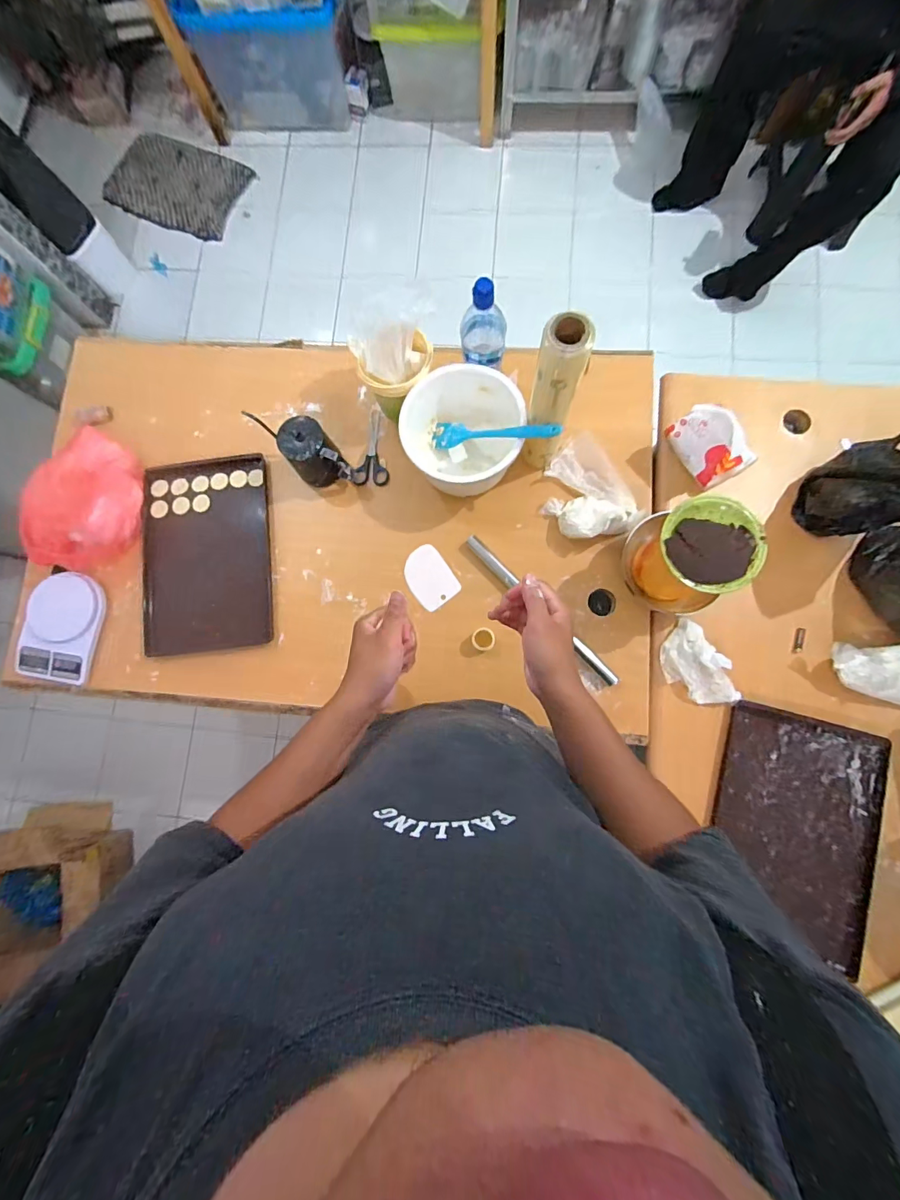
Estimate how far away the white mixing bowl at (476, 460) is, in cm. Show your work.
Opposite edges: (461, 363), (461, 498)
True span across the view ≈ 23.9 cm
Span in pixels = 498 − 363 = 135 px
Focal length ≈ 440 px
Depth = focal length × true span / span in pixels = 440 × 23.9 / 135 = 77.9 cm
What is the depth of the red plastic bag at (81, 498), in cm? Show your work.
Opposite edges: (85, 425), (85, 572)
True span across the view ≈ 27.0 cm
Span in pixels = 572 − 425 = 147 px
Depth = focal length × true span / span in pixels = 440 × 27.0 / 147 = 80.8 cm
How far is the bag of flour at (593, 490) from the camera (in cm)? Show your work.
Opposite edges: (556, 453), (628, 532)
True span across the view ≈ 18.8 cm
Span in pixels = √((628 − 556)² + (532 − 453)²) = 107 px
Depth = focal length × true span / span in pixels = 440 × 18.8 / 107 = 77.3 cm
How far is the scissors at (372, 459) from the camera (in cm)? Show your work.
Opposite edges: (377, 408), (374, 486)
True span across the view ≈ 15.0 cm
Span in pixels = √((377 − 374)² + (486 − 408)²) = 78 px
Depth = focal length × true span / span in pixels = 440 × 15.0 / 78 = 84.6 cm
